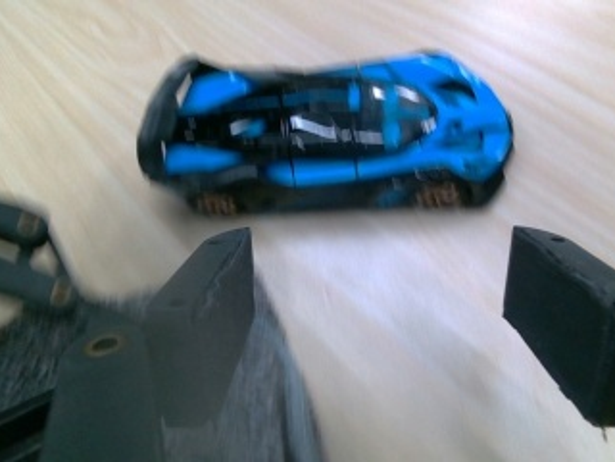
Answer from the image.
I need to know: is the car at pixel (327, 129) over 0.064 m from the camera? Yes
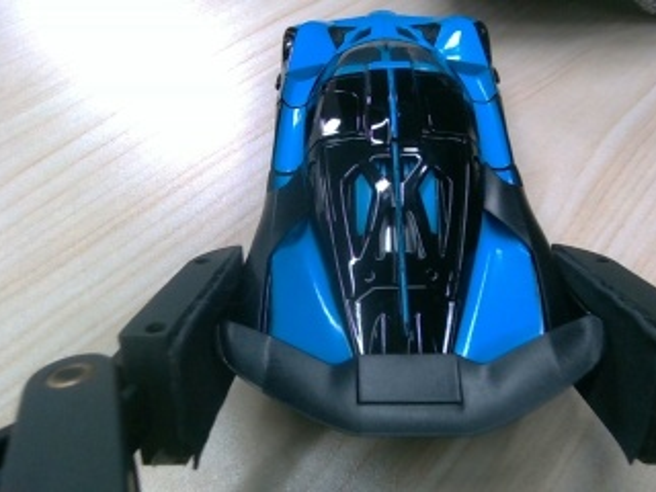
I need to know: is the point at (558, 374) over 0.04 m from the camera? Yes
